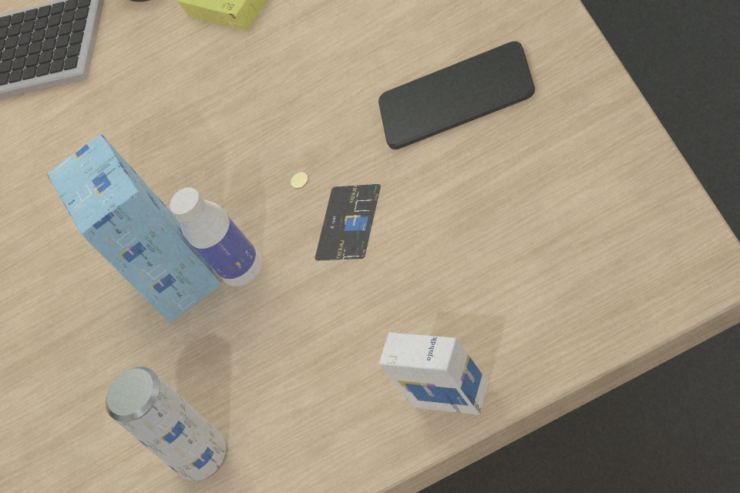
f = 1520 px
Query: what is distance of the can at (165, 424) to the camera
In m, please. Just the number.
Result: 1.31
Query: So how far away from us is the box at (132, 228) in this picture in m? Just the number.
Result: 1.41
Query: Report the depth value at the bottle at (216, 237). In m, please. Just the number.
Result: 1.44
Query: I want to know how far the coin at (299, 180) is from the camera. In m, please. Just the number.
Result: 1.54
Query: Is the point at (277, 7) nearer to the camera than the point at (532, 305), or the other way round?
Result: point at (532, 305)
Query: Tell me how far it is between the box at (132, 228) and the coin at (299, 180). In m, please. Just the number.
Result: 0.21
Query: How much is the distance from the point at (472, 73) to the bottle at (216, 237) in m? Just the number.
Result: 0.31
